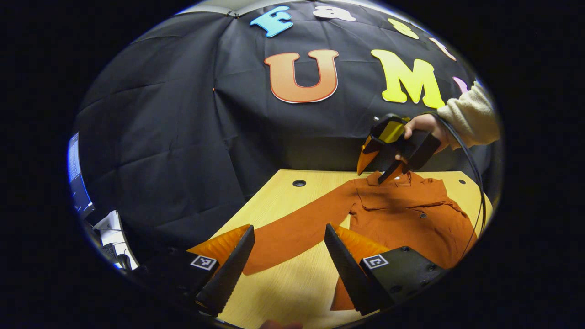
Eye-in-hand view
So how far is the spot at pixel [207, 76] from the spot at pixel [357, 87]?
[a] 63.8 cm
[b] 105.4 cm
a
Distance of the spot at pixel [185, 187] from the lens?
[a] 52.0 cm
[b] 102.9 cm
a
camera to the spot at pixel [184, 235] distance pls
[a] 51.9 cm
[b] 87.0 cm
a
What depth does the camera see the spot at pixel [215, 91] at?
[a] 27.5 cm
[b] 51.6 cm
b
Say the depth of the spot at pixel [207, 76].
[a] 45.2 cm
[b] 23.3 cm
a
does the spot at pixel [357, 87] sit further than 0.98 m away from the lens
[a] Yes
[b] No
b
